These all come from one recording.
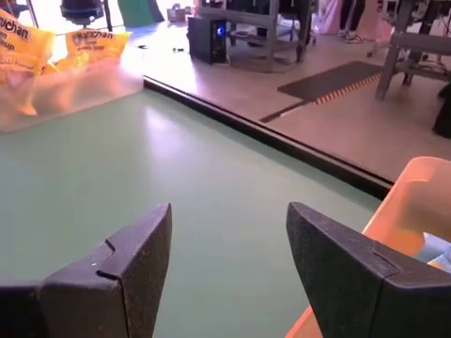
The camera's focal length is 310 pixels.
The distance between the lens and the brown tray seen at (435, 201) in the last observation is 25 centimeters.
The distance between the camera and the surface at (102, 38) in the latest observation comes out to 53 centimeters.
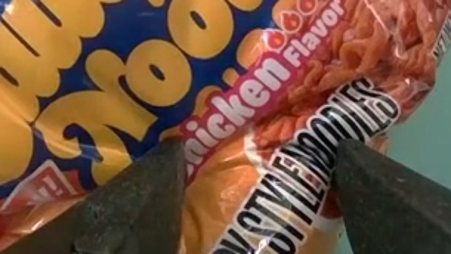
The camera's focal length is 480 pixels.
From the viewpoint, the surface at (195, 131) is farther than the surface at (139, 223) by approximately 3 centimeters.
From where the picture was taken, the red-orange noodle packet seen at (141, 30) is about 10 centimeters away.
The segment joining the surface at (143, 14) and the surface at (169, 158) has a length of 3 centimeters.
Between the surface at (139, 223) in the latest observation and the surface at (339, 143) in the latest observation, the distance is 5 centimeters.
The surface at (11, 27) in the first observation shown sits 39 centimeters from the camera.
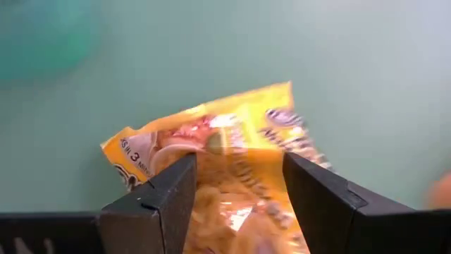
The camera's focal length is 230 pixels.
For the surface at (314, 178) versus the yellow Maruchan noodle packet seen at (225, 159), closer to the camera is the surface at (314, 178).
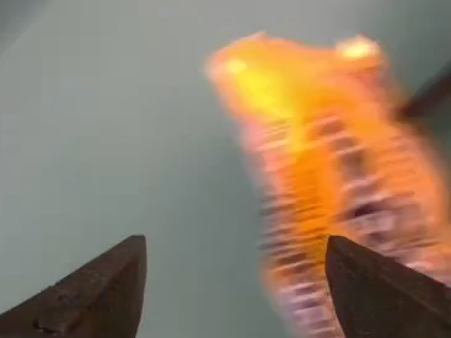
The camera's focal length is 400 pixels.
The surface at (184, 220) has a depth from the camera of 16 centimeters.
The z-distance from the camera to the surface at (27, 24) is 15 centimeters.
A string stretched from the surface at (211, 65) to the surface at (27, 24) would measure 7 centimeters.
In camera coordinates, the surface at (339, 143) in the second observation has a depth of 11 centimeters.
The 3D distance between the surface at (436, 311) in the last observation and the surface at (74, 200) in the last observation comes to 12 centimeters.
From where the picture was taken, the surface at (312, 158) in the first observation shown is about 35 centimeters away.
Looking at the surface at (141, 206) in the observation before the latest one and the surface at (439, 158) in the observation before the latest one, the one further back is the surface at (439, 158) in the observation before the latest one.
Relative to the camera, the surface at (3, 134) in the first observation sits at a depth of 41 centimeters.
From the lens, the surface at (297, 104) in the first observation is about 253 centimeters away.
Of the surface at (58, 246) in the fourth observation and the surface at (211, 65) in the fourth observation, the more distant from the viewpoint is the surface at (211, 65) in the fourth observation.
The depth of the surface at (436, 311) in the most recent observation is 7 centimeters.
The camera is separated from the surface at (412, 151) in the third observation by 19 centimeters.
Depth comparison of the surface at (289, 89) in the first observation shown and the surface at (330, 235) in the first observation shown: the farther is the surface at (289, 89) in the first observation shown.
